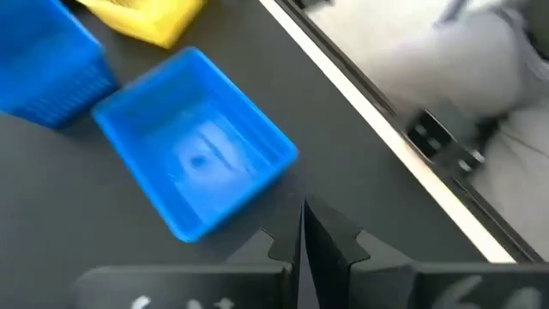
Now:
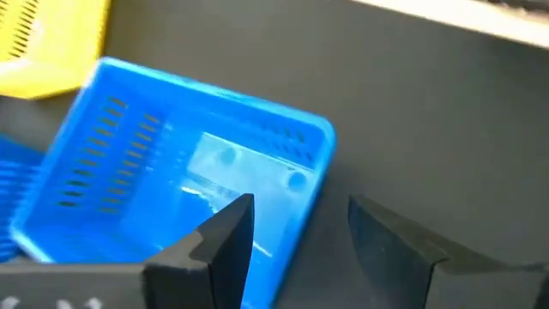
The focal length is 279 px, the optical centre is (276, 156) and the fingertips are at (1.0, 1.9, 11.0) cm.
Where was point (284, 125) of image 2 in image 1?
[273, 137]
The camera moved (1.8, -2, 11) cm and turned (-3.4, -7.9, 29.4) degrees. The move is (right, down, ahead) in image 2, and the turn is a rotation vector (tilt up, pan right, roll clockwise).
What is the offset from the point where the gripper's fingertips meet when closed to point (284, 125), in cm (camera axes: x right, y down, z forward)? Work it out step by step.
Same point in image 1: (273, 137)
Lens distortion: small, but the parallax is too slight for a reliable depth
Estimated depth ~ 12.5 cm
Right of the camera = (x - centre x) * depth / focal length = (284 - 276) * 12.5 / 279 = 0.4 cm
Down from the camera = (y - centre y) * depth / focal length = (125 - 156) * 12.5 / 279 = -1.4 cm
Offset = (right, down, depth) - fingertips = (0.4, -1.4, 12.5) - (1.0, 1.9, 11.0) = (-0.6, -3.3, 1.5) cm
Would the fingertips close on that exact spot? no
